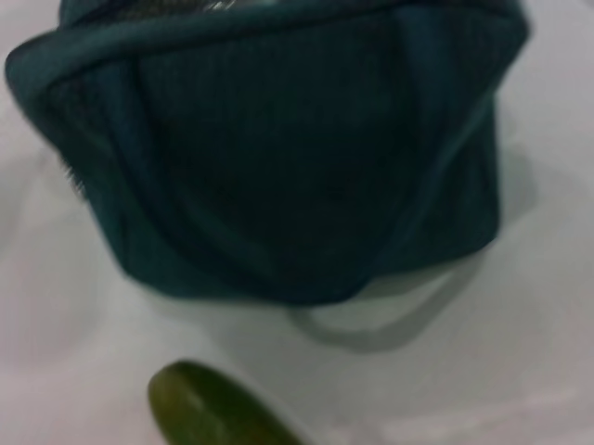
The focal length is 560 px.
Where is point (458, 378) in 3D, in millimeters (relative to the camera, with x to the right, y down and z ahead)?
(71, 71, 260)

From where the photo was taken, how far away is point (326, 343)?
281mm

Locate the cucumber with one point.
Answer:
(209, 408)

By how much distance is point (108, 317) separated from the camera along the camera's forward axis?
0.326m

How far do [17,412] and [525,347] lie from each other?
26.9 centimetres

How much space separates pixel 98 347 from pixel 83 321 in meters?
0.021

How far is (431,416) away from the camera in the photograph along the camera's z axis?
256mm

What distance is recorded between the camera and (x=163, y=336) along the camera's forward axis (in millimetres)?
310

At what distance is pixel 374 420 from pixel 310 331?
5.3 centimetres

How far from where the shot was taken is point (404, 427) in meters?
0.256

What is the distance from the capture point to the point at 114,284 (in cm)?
33.3

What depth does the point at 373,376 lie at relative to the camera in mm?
269

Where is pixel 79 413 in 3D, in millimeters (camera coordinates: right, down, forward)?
(-120, 102, 304)

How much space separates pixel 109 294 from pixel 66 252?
0.044 metres

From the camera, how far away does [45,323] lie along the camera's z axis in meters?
0.335
